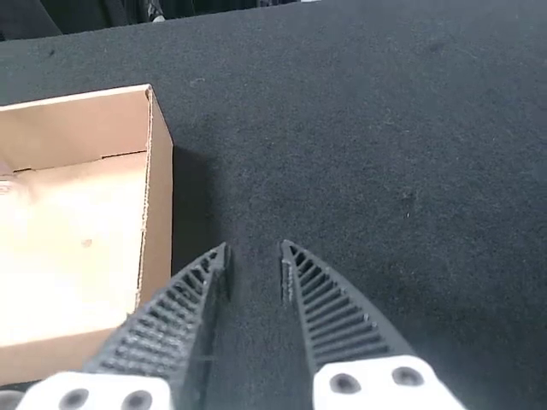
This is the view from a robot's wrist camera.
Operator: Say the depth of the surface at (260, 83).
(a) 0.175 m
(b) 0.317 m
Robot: b
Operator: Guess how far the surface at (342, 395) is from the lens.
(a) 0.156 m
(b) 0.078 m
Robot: b
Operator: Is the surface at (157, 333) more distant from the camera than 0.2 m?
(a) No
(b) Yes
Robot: a
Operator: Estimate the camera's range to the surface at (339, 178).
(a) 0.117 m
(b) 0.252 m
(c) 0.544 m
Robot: b
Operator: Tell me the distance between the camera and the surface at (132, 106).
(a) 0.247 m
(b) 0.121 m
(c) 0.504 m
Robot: a
